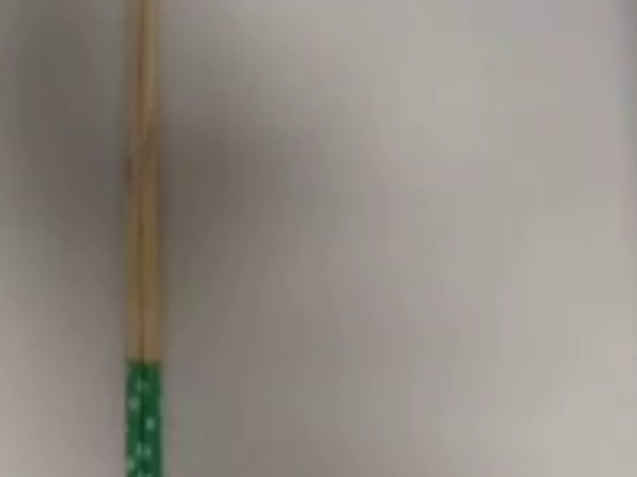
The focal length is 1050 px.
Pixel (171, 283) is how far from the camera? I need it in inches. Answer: 17.0 inches.
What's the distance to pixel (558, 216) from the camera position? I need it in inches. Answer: 17.2 inches.
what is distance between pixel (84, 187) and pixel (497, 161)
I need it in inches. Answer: 6.7 inches.
